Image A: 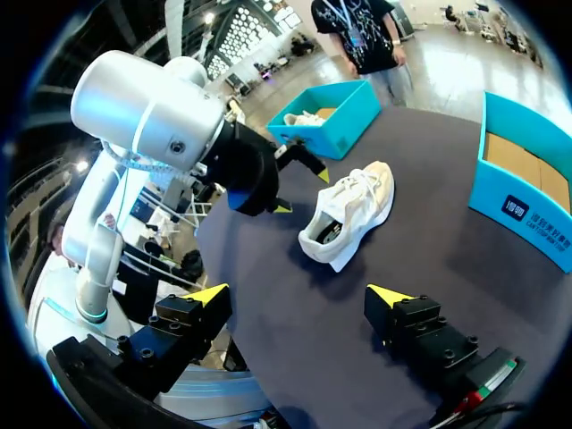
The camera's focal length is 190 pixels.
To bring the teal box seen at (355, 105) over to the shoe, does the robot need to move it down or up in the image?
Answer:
down
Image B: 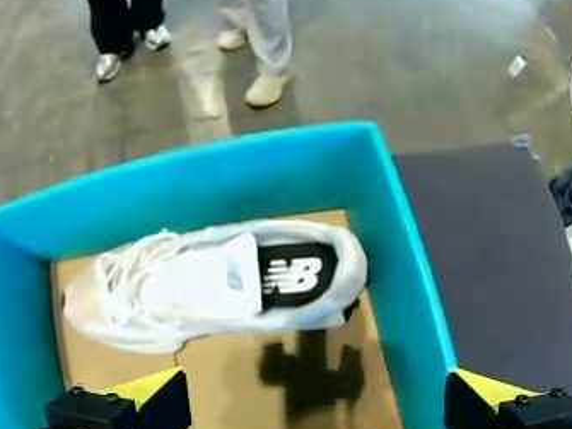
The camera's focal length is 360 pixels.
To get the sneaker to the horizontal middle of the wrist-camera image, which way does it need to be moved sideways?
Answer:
right
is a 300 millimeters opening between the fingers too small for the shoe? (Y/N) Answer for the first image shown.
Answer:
N
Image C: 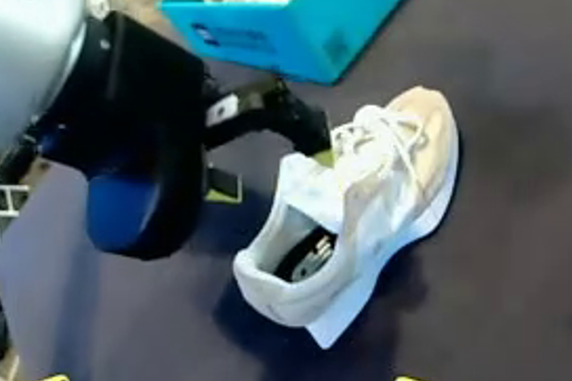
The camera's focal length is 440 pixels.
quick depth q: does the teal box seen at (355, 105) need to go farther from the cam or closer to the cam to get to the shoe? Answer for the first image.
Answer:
closer
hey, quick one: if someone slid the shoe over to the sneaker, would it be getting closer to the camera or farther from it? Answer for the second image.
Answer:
farther
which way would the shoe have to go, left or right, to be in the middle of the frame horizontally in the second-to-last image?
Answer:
right
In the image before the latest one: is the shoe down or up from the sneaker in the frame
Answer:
down
